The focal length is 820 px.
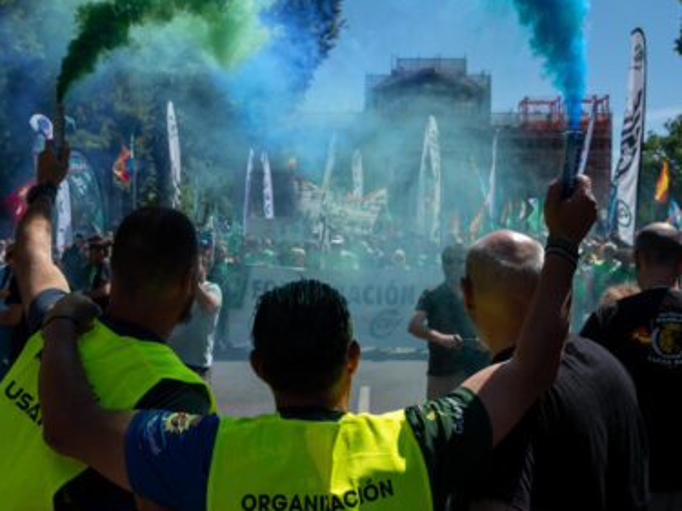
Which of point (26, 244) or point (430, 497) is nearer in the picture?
point (430, 497)

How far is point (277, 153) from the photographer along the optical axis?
3520cm

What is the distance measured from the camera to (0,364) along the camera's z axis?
24.7ft

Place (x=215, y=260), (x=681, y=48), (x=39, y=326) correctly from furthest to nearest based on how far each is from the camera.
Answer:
(x=681, y=48) → (x=215, y=260) → (x=39, y=326)

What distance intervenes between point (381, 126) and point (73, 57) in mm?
34905

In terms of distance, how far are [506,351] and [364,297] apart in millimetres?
12896

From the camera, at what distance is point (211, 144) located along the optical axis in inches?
1118

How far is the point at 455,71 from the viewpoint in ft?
98.1

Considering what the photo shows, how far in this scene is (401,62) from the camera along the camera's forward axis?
30.4 m

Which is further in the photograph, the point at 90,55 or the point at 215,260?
the point at 215,260

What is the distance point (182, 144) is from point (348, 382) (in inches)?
1084

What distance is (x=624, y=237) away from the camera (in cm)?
798

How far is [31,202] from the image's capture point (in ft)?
7.72

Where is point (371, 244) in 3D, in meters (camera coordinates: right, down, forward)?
(0.84, -0.30, 22.66)

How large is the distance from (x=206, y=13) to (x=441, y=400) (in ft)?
18.0

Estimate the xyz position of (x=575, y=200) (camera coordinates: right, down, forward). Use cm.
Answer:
(50, -12, 177)

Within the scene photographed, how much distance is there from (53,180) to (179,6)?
4143 mm

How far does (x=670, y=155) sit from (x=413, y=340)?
67.6 metres

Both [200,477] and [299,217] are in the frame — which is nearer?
[200,477]

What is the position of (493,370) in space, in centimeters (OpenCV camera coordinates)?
(32, 24, 175)

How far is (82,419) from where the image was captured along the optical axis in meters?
1.59

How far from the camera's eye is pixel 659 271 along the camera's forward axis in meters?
3.15

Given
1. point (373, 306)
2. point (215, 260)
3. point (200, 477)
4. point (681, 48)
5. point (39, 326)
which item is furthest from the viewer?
point (681, 48)
